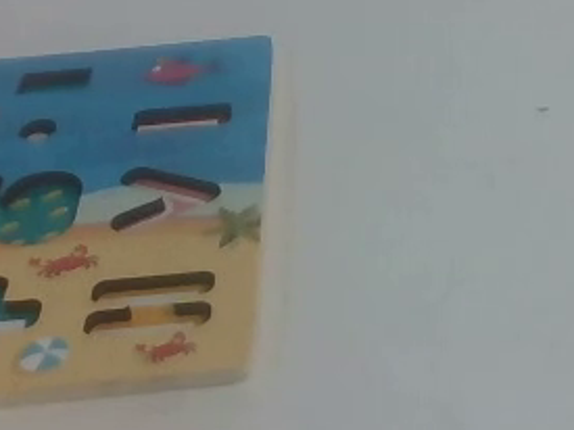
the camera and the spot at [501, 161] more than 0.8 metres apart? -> No
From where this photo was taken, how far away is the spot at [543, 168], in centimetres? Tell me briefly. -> In camera coordinates, the spot at [543, 168] has a depth of 38.8 centimetres.
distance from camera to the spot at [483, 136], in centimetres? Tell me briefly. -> The spot at [483, 136] appears at a camera distance of 40.6 centimetres.
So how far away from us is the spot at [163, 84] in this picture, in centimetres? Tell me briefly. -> Looking through the camera, the spot at [163, 84] is about 45.6 centimetres away.
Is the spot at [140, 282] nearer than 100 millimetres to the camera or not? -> No
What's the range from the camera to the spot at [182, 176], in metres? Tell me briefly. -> The spot at [182, 176] is at a depth of 0.408 metres.
